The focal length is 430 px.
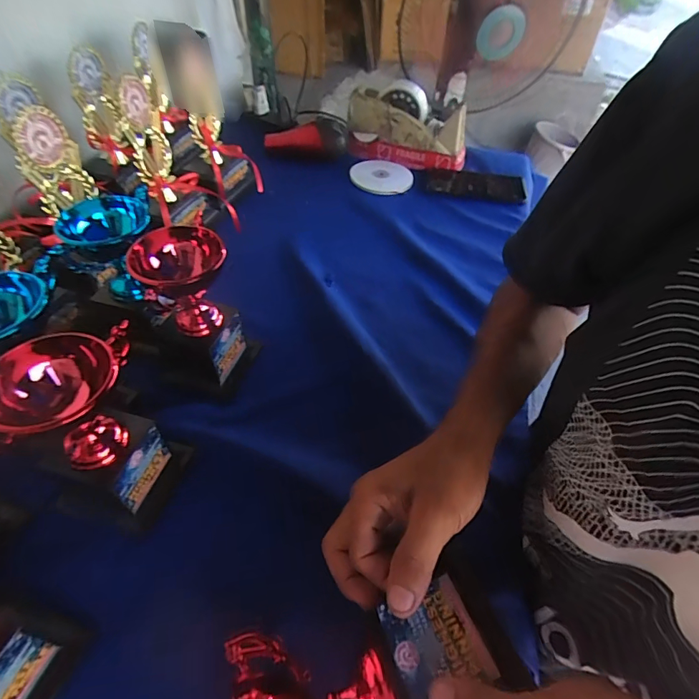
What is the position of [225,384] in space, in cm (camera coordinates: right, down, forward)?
(-12.9, 3.6, 45.2)

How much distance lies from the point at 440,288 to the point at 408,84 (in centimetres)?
38.7

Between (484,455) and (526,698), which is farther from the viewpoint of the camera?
(484,455)

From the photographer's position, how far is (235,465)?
40.6cm

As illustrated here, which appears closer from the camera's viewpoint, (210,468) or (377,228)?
(210,468)

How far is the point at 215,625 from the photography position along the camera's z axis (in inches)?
13.57

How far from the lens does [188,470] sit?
395mm

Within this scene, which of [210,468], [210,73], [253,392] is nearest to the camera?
[210,468]

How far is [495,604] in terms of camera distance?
33.0cm

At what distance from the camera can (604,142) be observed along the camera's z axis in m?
0.26

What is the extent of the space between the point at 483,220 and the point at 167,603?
0.61m

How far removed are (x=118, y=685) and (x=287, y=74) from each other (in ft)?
6.57

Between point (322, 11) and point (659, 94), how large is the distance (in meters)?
1.98

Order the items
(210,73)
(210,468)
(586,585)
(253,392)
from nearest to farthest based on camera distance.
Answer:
(586,585) → (210,468) → (253,392) → (210,73)

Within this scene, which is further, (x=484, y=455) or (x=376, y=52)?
(x=376, y=52)

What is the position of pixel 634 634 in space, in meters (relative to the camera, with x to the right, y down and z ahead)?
(0.168, 0.168, 0.256)

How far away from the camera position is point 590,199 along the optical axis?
0.26 m

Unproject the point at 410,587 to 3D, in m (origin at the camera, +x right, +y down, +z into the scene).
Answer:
(0.035, 0.136, 0.248)

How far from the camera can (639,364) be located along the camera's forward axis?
0.23 m

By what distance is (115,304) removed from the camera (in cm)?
43.9

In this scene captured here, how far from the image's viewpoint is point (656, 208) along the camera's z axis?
0.21m

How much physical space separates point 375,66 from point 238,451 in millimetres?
2275

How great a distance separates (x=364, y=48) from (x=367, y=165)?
5.558ft
